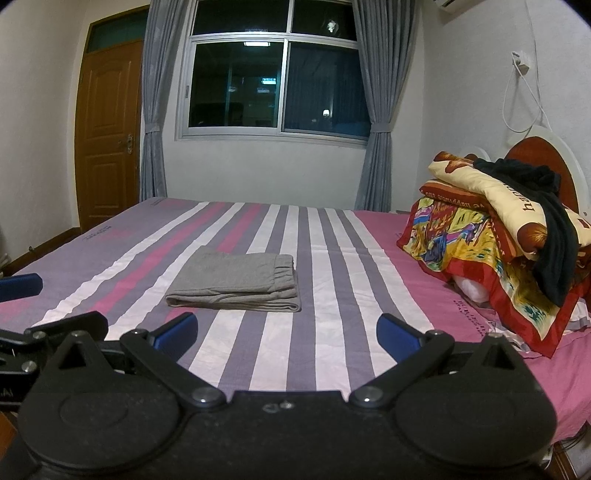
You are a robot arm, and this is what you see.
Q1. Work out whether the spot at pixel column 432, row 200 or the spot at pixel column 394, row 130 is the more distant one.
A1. the spot at pixel column 394, row 130

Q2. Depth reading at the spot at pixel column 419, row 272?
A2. 32.2 in

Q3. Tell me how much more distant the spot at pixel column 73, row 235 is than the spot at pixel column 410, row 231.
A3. 41.3 in

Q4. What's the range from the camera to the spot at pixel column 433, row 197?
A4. 37.0 in

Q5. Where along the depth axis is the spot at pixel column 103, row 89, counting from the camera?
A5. 68.7 in

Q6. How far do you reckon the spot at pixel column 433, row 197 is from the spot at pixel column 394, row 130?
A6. 52.9 in

